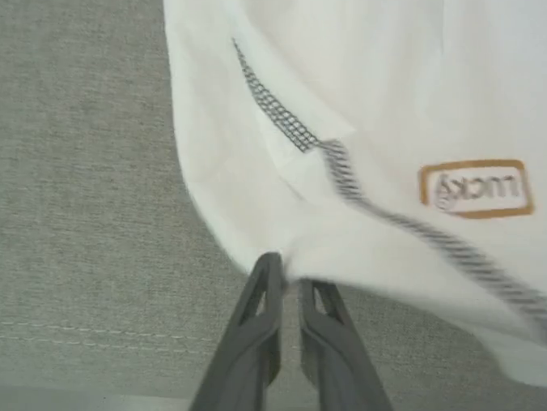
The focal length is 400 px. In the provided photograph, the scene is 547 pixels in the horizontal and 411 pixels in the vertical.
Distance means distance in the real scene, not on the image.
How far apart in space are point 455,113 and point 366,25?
47 mm

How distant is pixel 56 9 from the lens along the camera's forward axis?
0.17 metres

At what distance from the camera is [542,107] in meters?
0.14

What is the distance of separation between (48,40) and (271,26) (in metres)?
0.09

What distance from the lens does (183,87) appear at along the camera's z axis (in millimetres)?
153

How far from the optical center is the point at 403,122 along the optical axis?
138 millimetres

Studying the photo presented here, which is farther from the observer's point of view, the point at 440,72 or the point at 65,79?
the point at 65,79

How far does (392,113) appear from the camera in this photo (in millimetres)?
139

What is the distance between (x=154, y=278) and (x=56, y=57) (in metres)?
0.10

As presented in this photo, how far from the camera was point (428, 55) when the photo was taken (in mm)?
142

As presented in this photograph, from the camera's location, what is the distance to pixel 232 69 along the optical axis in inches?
6.04

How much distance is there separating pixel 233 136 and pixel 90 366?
0.11 metres

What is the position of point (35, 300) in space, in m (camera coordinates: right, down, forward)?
(-0.093, 0.037, 0.161)

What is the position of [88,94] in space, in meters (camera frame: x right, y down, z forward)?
(-0.074, -0.044, 0.164)

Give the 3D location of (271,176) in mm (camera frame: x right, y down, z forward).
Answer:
(-1, -10, 143)

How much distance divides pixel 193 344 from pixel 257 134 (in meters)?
0.08

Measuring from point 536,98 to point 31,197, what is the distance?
0.647 ft

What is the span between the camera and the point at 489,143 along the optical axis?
13.6cm

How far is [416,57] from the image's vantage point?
14.2 centimetres
